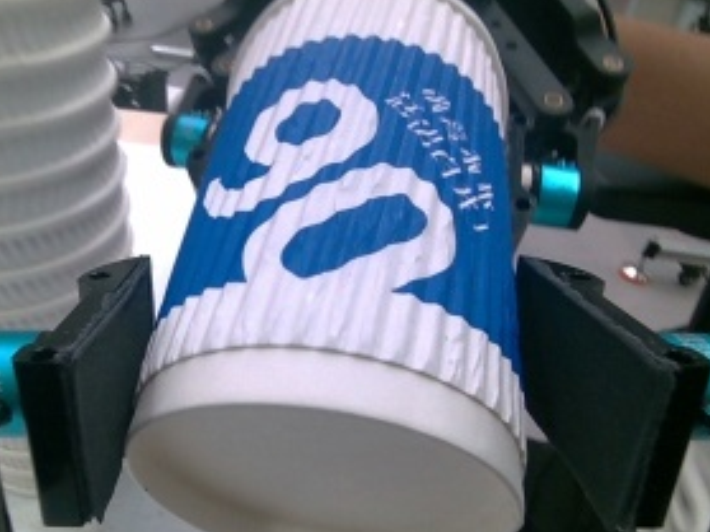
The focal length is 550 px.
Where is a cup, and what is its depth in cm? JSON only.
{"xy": [342, 276], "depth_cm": 7.8}
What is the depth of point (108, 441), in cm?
8.2
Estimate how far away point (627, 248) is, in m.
1.839
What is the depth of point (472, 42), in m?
0.127
